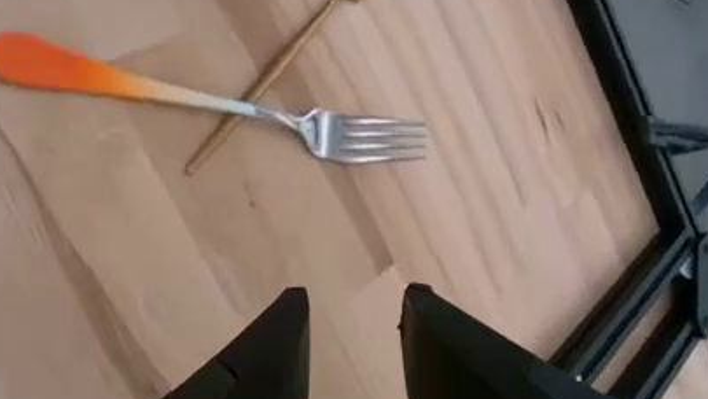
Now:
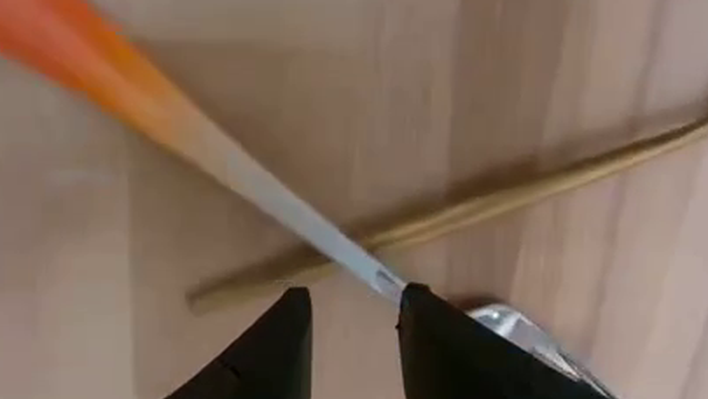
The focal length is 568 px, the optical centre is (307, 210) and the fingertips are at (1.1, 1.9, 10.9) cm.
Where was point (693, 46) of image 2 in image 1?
out of view
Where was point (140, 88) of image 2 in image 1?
[119, 77]
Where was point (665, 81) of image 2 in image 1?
out of view
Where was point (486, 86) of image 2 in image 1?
[245, 20]
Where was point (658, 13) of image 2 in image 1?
out of view
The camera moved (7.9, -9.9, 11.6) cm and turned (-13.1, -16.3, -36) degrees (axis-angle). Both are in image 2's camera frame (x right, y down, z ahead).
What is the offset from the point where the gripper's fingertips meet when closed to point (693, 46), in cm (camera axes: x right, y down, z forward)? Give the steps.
In image 1: out of view, so can't triangulate
Estimated depth ≈ 13.2 cm
Right of the camera ≈ 9.1 cm
Down from the camera ≈ -3.9 cm
Offset = (right, down, depth) - fingertips = (9.1, -3.9, 13.2) - (1.1, 1.9, 10.9) = (8.0, -5.8, 2.3) cm
Between the fingers? no
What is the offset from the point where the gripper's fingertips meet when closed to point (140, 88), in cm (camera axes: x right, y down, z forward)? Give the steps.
In image 1: (119, 77)
Lens distortion: small
With the camera's turn undone = (119, 77) rotated by (13.1, 16.3, 36) degrees = (429, -100)
Shift in x = 429 - 140 = 289 px
Pixels from centre = 429 - 307 = 122 px
Depth = (focal length × move right - pixels from centre × move ahead) / shift = (568 × 7.9 - 122 × 11.6) / 289 = (4487.2 - 1415.2) / 289 = 3072 / 289 = 10.6 cm
Right of the camera = (x - centre x) × depth / focal length = (140 - 307) × 10.6 / 568 = -3.1 cm
Down from the camera = (y - centre y) × depth / focal length = (88 - 210) × 10.6 / 568 = -2.3 cm
Offset = (right, down, depth) - fingertips = (-3.1, -2.3, 10.6) - (1.1, 1.9, 10.9) = (-4.2, -4.2, -0.3) cm
Between the fingers? no
